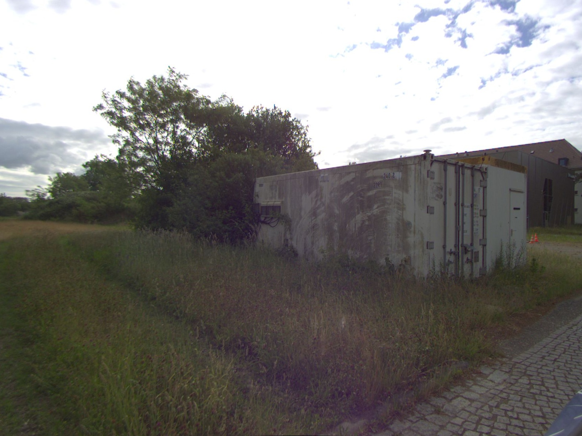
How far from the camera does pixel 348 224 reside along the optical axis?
26.8 feet

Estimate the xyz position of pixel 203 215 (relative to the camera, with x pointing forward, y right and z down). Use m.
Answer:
(10.51, -2.54, -0.08)

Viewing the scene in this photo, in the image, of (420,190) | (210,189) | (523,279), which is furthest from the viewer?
(210,189)

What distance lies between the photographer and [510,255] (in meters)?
8.48

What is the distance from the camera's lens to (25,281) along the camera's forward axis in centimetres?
635

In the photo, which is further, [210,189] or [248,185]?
[248,185]

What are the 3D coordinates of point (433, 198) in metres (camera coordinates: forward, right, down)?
(6.69, 2.67, -0.36)

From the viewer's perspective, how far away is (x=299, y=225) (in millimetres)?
9526

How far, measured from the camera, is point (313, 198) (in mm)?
9102

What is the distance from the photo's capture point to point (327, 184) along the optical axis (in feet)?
28.5

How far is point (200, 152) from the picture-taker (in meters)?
14.6

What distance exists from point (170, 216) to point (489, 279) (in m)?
8.44

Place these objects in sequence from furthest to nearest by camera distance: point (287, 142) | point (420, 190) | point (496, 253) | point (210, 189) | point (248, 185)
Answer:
point (287, 142)
point (248, 185)
point (210, 189)
point (496, 253)
point (420, 190)

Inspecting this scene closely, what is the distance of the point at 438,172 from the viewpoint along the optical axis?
6.79 m

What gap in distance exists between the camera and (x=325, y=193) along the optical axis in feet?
28.7

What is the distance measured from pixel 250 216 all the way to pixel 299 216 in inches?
69.9

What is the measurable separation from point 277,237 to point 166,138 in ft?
30.2

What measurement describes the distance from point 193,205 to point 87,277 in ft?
16.3

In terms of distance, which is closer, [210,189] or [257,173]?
[210,189]

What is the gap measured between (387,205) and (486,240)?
8.56 ft

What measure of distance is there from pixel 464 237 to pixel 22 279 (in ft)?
27.7

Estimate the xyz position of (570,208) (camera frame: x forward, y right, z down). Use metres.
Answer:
(59.18, 46.71, -1.48)

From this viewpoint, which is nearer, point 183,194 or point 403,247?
point 403,247
